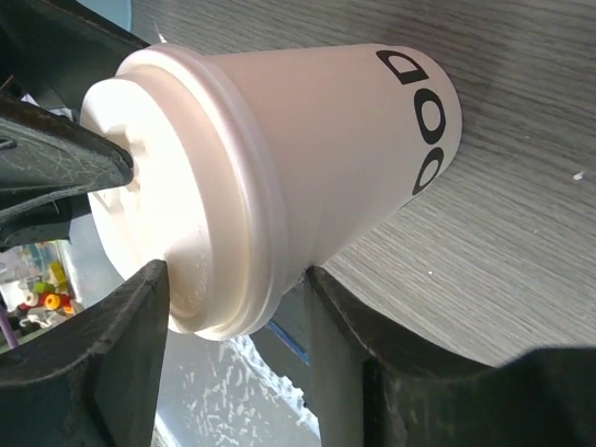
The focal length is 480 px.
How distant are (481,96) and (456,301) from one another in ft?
0.299

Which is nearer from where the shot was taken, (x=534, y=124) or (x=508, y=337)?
(x=534, y=124)

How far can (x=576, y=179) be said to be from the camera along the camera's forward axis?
6.52 inches

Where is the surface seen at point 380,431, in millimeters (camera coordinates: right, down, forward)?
(12, 30, 70)

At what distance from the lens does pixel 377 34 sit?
20.0 cm

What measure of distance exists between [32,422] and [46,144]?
103mm

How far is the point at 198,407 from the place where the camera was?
54.2cm

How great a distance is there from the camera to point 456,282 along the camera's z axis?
21.7 centimetres

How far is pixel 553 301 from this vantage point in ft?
0.614

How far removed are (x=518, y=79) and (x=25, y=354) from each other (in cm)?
16.6

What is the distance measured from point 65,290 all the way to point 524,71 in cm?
94.8

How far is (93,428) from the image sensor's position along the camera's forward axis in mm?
70

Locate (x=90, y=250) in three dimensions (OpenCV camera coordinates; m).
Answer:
(-0.314, 0.041, 0.688)

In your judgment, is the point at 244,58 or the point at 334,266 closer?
the point at 244,58

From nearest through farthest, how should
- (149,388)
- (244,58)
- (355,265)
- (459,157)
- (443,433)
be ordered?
1. (443,433)
2. (149,388)
3. (244,58)
4. (459,157)
5. (355,265)

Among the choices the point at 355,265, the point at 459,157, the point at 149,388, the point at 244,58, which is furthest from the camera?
the point at 355,265

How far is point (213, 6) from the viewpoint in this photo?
27.0cm

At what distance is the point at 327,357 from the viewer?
0.110m

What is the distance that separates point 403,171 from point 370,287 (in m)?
0.111

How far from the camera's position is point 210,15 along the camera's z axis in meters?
0.274

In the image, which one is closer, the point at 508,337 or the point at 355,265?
the point at 508,337

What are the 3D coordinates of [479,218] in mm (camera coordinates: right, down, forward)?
(71, -2, 197)
